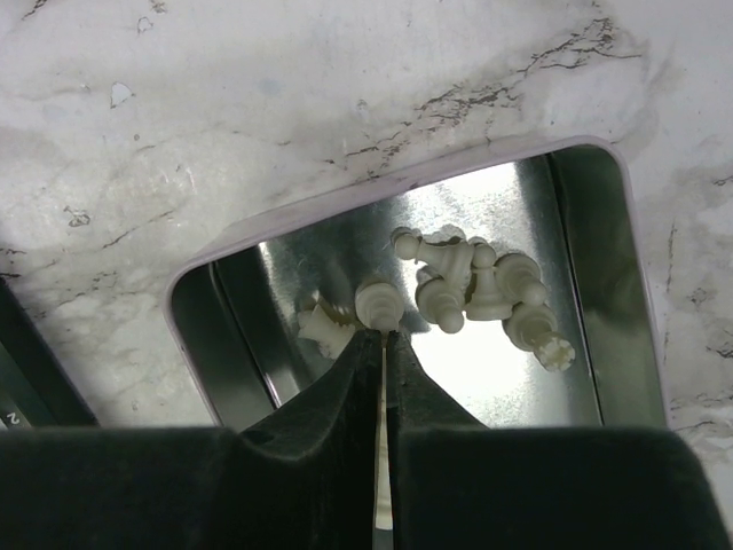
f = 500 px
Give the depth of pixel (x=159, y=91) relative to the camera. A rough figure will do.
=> approx. 15cm
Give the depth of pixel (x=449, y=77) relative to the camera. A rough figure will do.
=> approx. 15cm
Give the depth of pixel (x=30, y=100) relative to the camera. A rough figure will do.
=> approx. 15cm
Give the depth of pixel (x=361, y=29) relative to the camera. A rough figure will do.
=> approx. 15cm
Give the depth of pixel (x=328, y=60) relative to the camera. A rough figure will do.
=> approx. 15cm
